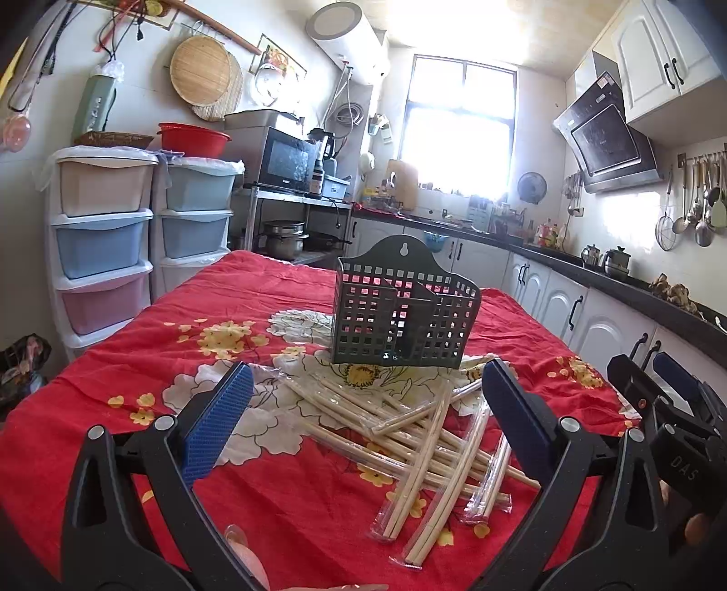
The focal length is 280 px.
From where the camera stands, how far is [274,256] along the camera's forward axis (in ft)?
4.770

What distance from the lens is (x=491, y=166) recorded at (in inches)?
91.69

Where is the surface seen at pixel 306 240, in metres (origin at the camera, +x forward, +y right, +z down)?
(1.965, -0.399, -0.357)

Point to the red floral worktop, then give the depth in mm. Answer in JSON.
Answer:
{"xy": [136, 355], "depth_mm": 229}

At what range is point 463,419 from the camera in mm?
260

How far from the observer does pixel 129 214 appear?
561mm

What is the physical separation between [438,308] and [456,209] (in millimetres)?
2374

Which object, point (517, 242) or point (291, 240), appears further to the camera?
point (517, 242)

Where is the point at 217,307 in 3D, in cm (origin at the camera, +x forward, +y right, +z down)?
(40.7, -23.2, 2.7)

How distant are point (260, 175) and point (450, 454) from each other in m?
1.158

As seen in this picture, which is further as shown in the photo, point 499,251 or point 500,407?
point 499,251

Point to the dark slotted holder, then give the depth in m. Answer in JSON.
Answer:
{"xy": [402, 309], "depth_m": 0.330}

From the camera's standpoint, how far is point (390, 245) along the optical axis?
37.0cm

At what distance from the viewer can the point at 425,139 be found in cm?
246.3

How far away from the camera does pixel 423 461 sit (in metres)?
0.190

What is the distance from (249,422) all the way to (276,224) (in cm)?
137.0

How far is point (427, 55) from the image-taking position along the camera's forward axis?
2213 millimetres

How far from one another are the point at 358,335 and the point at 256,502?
21.5 cm
